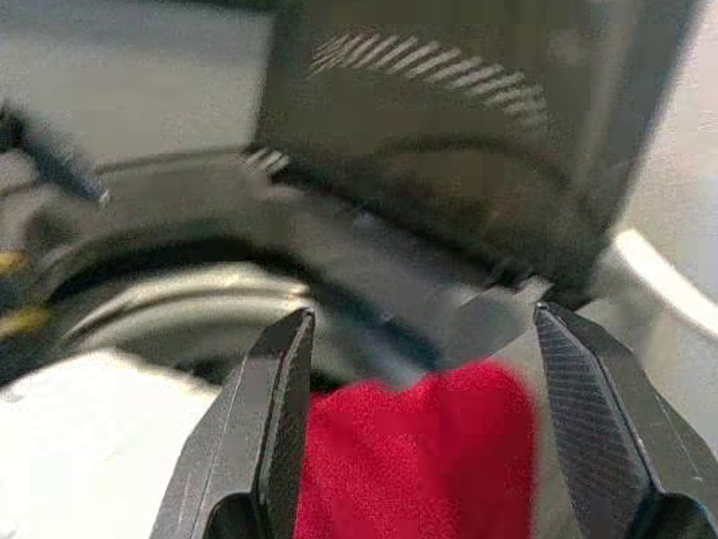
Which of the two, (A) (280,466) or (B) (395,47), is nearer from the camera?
(A) (280,466)

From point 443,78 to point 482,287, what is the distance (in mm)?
179

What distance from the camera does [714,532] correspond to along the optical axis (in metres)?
0.061

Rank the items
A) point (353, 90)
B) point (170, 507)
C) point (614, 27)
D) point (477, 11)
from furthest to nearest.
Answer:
point (353, 90) > point (477, 11) > point (614, 27) > point (170, 507)

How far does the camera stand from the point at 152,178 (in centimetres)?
54.5

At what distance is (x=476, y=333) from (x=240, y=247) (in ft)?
1.015

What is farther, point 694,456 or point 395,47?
point 395,47

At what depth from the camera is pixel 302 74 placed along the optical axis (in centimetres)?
56.5

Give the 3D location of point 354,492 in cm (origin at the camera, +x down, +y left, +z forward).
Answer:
(8.3, 0.2, 20.4)

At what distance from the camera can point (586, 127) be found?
36.8 centimetres

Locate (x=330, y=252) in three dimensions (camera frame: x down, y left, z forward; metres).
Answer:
(-0.018, 0.029, 0.544)

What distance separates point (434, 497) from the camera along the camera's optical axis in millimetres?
215

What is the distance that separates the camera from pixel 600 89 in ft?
1.170

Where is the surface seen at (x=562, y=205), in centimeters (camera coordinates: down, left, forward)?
(-4.7, -14.8, 38.9)

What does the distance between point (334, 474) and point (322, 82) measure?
0.436 meters

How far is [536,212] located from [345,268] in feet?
0.658

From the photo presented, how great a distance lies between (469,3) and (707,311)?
0.932ft

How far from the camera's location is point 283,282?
0.616m

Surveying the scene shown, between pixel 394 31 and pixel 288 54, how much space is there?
0.476 feet

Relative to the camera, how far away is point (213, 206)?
1.921 ft

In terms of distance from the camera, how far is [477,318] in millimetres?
411

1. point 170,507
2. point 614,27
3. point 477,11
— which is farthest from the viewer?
point 477,11

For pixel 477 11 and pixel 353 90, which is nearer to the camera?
pixel 477 11
